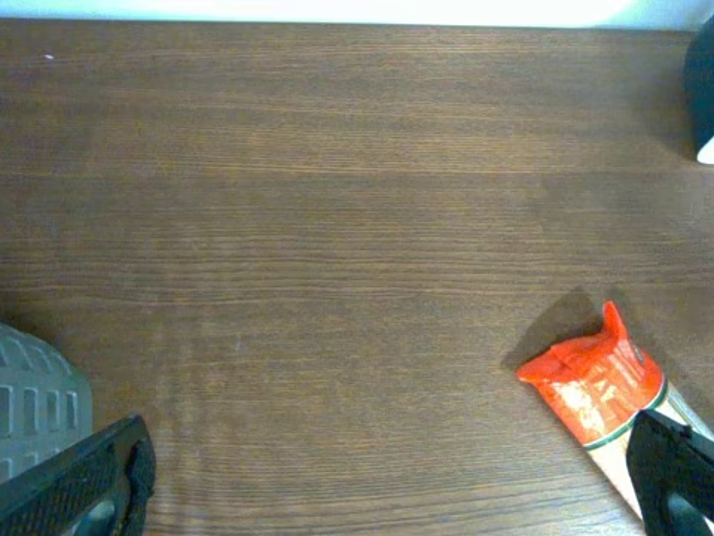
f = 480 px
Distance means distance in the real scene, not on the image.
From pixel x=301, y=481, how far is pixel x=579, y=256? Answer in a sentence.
The direct distance between pixel x=301, y=481 and pixel x=579, y=256 works out to 27.6cm.
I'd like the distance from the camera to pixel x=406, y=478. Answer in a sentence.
Pixel x=406, y=478 appears at a camera distance of 34.2cm.
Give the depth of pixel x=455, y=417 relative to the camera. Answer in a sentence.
The scene depth at pixel x=455, y=417 is 35.2cm.
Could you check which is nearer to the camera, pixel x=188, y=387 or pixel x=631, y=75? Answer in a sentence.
Between pixel x=188, y=387 and pixel x=631, y=75, the one that comes first in depth is pixel x=188, y=387.
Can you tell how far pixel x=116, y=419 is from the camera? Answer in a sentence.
Measured from the camera, pixel x=116, y=419 is 35.4cm away.
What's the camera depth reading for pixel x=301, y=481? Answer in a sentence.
From where the picture was taken, pixel x=301, y=481 is about 34.2cm away.
